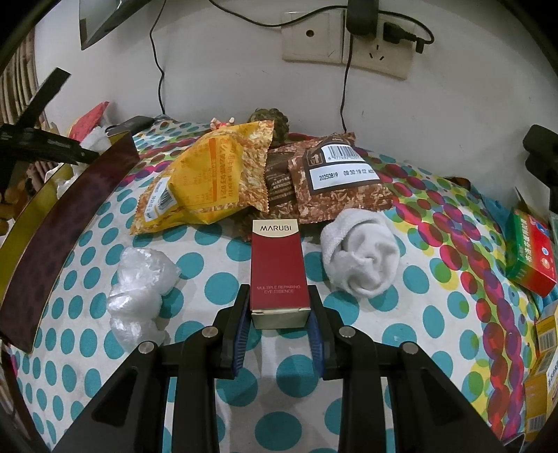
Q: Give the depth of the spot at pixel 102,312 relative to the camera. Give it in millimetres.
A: 121 millimetres
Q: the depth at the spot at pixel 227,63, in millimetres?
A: 257 millimetres
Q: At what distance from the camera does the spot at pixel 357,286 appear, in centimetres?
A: 11.5 centimetres
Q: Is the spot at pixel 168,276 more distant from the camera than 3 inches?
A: yes
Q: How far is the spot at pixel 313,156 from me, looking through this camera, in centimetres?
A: 14.5 centimetres
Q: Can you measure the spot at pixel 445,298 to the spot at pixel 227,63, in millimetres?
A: 412 millimetres
